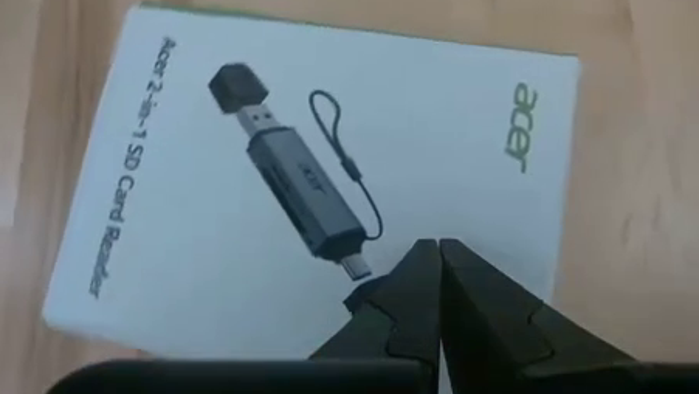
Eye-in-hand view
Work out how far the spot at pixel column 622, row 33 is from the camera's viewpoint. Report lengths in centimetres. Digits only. 11.8
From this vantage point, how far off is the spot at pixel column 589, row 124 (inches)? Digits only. 4.6
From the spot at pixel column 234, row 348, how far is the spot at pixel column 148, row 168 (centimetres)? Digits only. 5.2
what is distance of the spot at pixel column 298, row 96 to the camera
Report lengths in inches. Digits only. 5.1
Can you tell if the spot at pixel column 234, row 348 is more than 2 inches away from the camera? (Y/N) Y.
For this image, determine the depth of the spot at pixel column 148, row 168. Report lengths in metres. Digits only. 0.138
